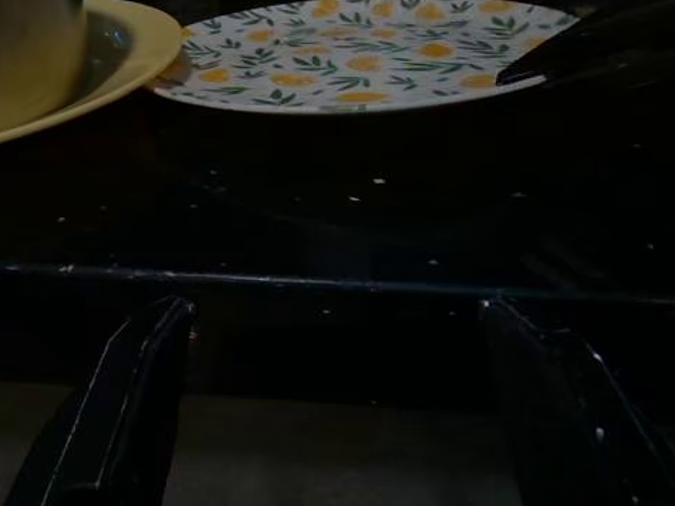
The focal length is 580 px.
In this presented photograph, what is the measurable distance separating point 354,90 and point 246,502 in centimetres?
18.3

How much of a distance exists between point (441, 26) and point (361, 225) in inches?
7.85

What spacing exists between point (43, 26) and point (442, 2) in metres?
0.225

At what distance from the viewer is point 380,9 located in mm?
338

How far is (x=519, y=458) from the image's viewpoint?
9.2 cm

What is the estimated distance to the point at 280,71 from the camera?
26.9 centimetres

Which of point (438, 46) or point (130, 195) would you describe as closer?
point (130, 195)

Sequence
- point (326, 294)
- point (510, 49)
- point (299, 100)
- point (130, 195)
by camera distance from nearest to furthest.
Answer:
point (326, 294)
point (130, 195)
point (299, 100)
point (510, 49)

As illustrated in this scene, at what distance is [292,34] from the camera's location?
1.030 feet

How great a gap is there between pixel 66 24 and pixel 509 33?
221 millimetres

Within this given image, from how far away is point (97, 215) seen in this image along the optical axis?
0.577 ft

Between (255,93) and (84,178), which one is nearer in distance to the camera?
(84,178)

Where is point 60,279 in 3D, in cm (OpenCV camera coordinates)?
(-7.6, 0.7, 15.3)

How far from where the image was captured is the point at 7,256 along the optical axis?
156mm

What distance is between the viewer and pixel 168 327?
8.8 centimetres

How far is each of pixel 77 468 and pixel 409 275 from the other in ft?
0.345

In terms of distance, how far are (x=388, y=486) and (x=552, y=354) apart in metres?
0.170

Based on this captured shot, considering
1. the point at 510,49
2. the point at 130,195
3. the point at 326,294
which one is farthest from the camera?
the point at 510,49

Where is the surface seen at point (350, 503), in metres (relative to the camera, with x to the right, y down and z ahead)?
(0.005, 0.106, 0.244)

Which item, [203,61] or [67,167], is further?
[203,61]

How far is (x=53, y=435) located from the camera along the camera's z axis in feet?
0.220

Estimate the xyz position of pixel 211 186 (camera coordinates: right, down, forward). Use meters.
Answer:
(-0.043, -0.023, 0.194)

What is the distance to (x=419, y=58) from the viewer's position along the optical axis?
0.921 feet
